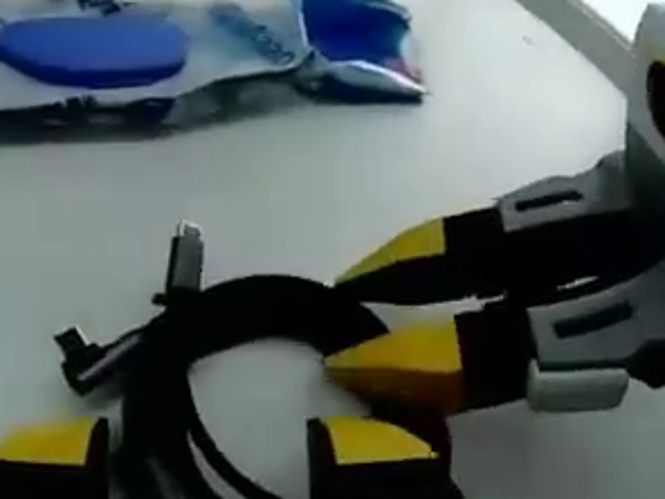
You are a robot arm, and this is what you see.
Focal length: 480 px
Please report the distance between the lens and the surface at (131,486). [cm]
Approximately 13.3 centimeters
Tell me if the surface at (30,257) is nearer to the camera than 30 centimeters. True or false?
True
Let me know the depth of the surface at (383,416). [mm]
Approximately 188 millimeters
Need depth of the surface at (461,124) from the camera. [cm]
Approximately 40.2 centimeters
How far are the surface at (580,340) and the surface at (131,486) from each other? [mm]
Approximately 149 millimeters
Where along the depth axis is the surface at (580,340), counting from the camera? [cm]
Approximately 13.4 centimeters
